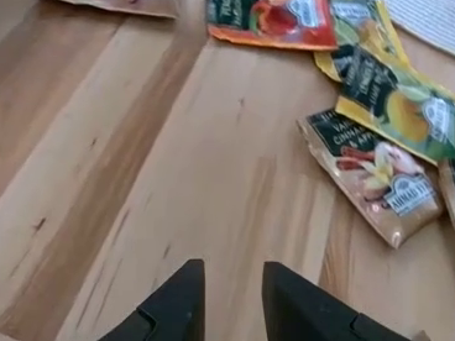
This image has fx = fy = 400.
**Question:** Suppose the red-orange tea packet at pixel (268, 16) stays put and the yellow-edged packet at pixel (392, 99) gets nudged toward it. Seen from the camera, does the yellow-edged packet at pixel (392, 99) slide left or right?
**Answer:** Left.

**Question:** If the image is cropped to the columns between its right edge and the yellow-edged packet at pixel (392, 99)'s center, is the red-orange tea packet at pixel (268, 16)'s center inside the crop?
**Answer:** No.

